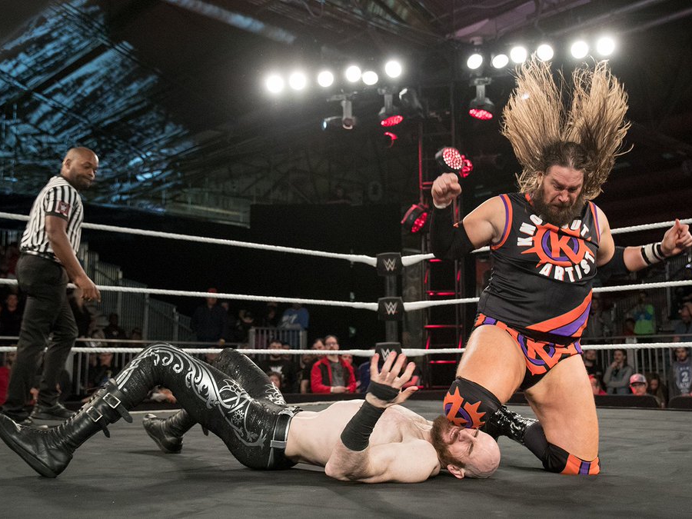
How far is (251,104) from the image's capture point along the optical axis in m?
9.53

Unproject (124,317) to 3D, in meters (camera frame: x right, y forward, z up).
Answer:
(-3.08, 10.22, -0.81)

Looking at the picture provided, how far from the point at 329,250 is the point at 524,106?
302 inches

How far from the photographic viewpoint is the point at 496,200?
86.1 inches

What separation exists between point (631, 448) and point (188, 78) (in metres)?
7.71

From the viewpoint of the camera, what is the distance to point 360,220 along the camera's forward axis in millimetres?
9835

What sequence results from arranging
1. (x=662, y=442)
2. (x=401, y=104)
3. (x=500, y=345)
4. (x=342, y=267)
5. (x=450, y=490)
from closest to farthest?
(x=450, y=490) < (x=500, y=345) < (x=662, y=442) < (x=401, y=104) < (x=342, y=267)

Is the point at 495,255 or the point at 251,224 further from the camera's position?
the point at 251,224

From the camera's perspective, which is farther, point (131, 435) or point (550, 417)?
point (131, 435)

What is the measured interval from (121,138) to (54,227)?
317 inches

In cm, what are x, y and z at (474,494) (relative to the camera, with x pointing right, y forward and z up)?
(30, 165, -54)

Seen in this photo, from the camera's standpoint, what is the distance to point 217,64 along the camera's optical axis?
28.4 feet

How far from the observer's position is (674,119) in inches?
362

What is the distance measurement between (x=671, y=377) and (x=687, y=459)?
4.78 meters

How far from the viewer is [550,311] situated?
210 centimetres

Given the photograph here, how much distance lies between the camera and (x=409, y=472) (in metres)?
1.82

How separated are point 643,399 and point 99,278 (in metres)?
8.83

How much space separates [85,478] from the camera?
1.84m

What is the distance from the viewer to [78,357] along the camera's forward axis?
22.3 ft

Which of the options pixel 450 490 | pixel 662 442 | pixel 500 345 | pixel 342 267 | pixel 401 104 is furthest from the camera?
pixel 342 267

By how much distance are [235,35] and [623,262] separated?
6.50 m

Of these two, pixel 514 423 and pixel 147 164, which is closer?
pixel 514 423

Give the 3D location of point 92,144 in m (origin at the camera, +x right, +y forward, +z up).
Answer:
(-3.57, 10.36, 1.62)
